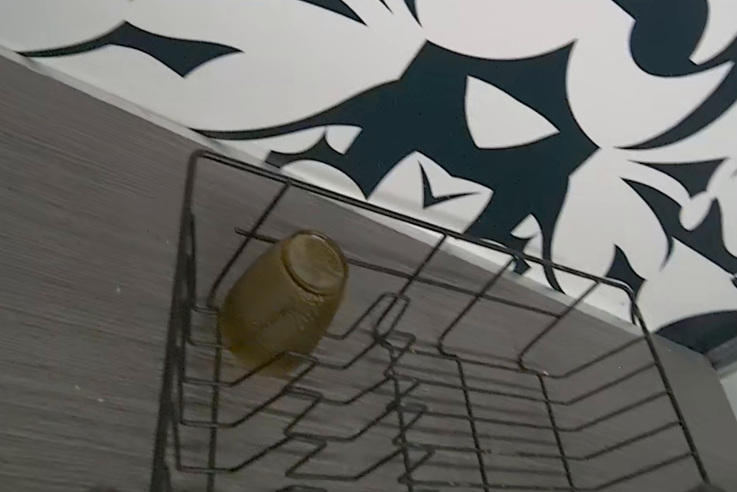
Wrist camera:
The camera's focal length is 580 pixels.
Operator: Width across the amber tumbler, please.
Robot: 2.7 inches
Operator: How long do you think the amber tumbler is?
Robot: 4.0 inches
Operator: Where along the depth axis is the amber tumbler, counting from the camera?
Robot: 14.6 inches
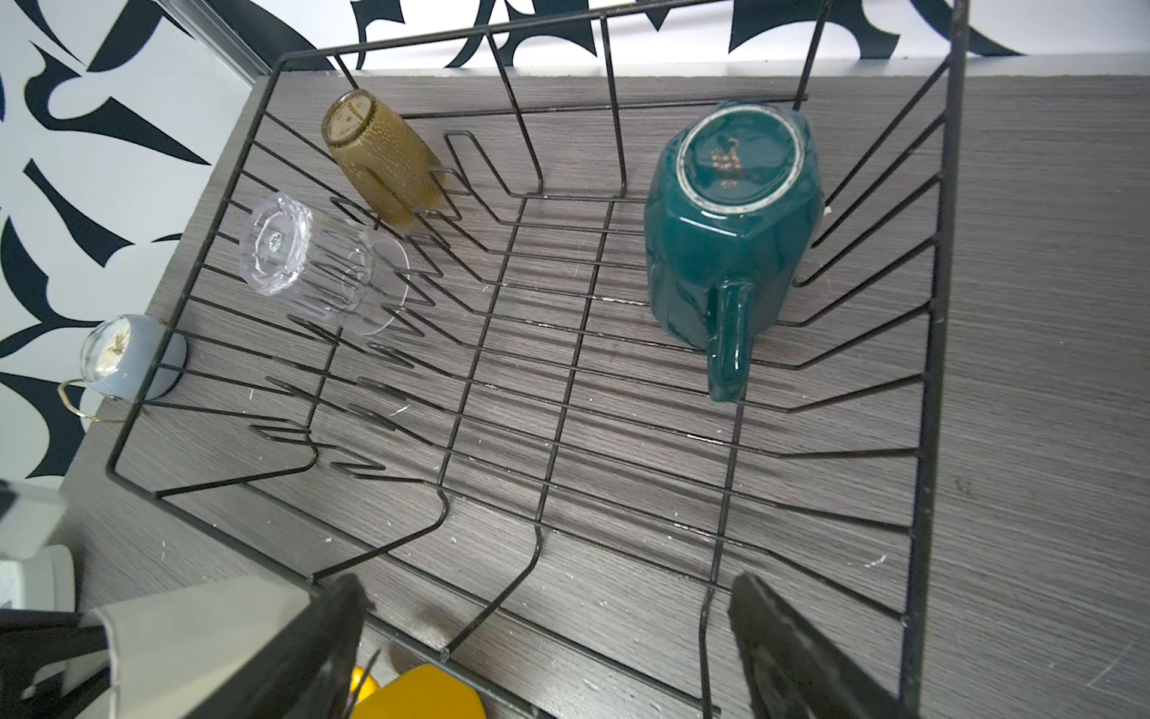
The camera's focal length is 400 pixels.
Operator: Where along the depth axis is the dark-green mug, counting from the camera?
Robot: 6.3 inches
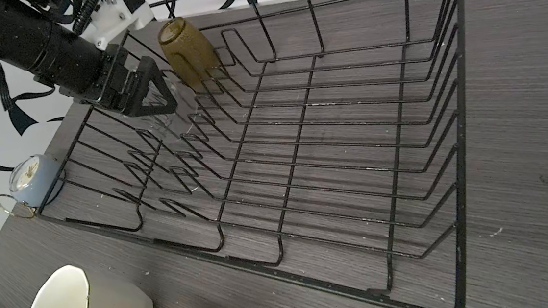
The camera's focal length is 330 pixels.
Operator: Where along the depth axis is the amber tumbler, counting from the camera?
Robot: 19.0 inches
